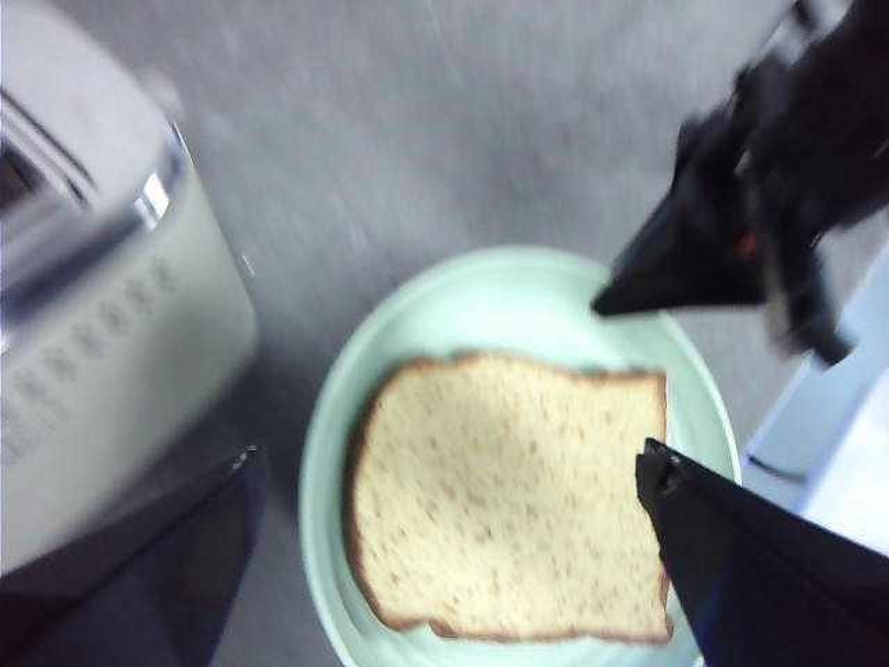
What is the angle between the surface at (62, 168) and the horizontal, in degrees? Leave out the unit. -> 6
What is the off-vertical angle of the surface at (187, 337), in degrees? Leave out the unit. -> 0
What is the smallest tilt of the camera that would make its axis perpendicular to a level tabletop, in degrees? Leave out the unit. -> 24
